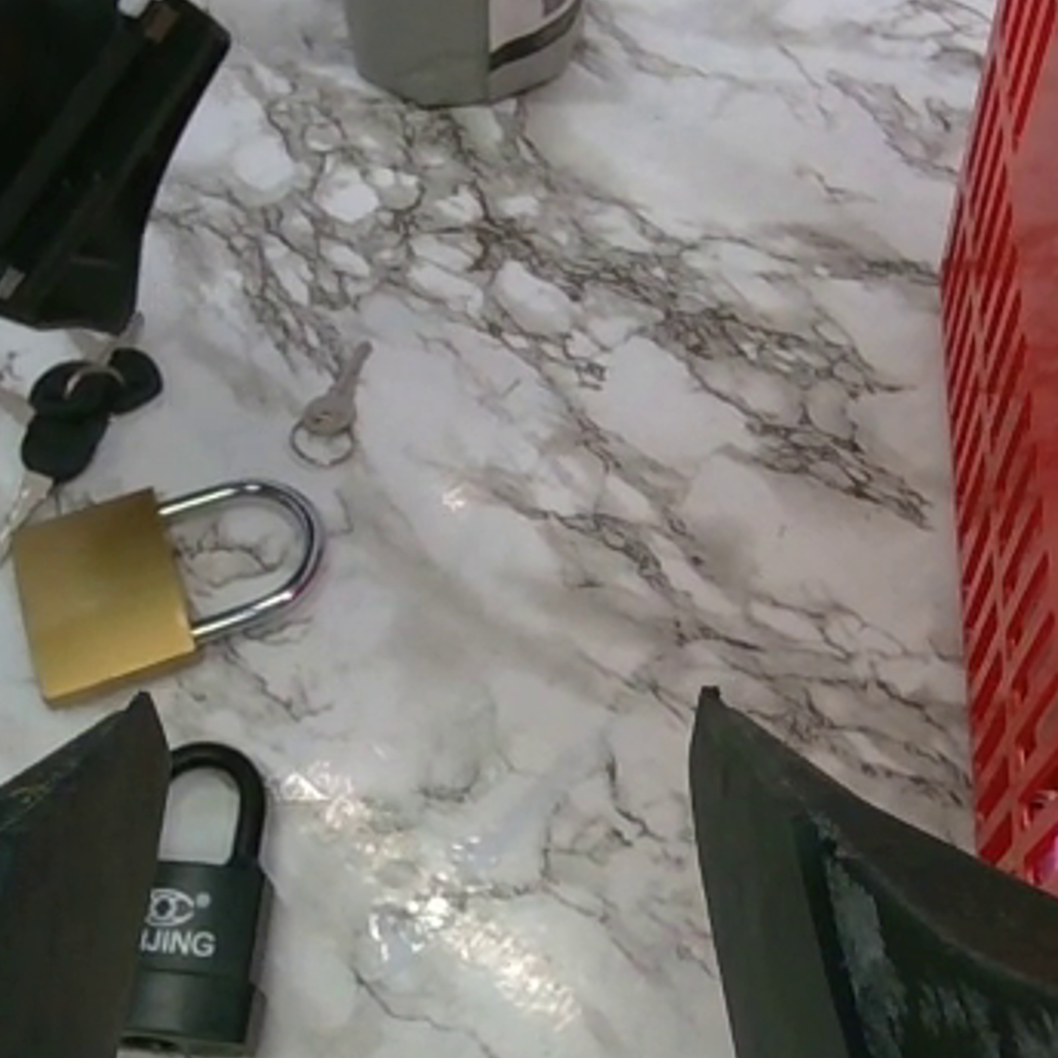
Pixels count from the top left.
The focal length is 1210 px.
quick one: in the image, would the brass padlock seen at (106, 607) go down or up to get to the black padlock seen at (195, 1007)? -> down
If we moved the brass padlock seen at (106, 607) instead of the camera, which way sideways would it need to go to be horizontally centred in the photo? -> right
